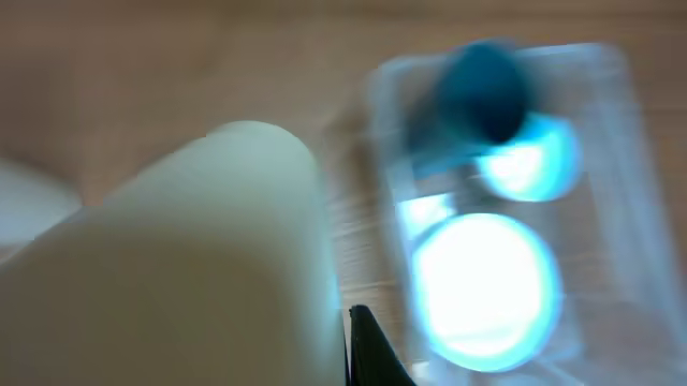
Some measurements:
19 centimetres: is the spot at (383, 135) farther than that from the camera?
Yes.
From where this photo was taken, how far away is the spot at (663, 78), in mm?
~579 millimetres.
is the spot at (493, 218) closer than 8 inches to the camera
No.
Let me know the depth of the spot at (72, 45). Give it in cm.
~43.0 centimetres.
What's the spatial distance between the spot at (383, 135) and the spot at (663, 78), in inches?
~19.9 inches.
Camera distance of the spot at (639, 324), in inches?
~19.6 inches.
